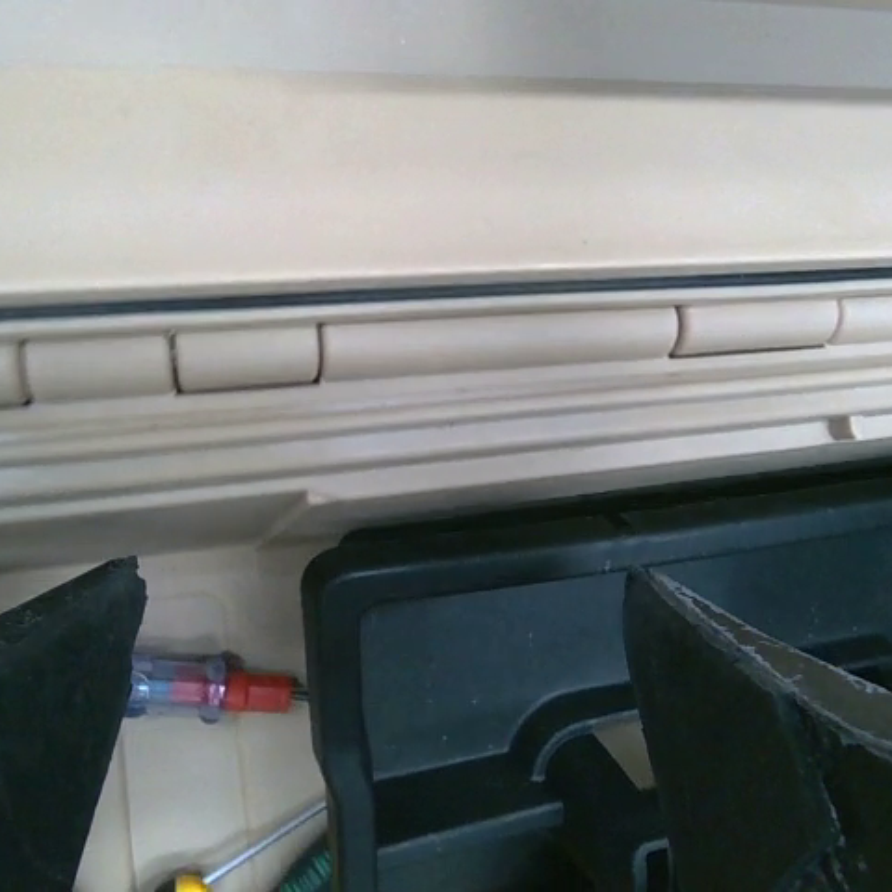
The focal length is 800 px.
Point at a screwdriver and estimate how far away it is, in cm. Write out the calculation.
Position in the image: (209, 686)
Endpoints: (214, 722), (217, 655)
Span in pixels = √((217 - 214)² + (722 - 655)²) = 67 px
Physical span ≈ 2.2 cm
Depth = focal length × physical span / span in pixels = 800 × 2.2 / 67 = 26.3 cm
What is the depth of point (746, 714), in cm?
9.3
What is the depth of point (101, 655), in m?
0.13
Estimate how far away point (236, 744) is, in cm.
27.1
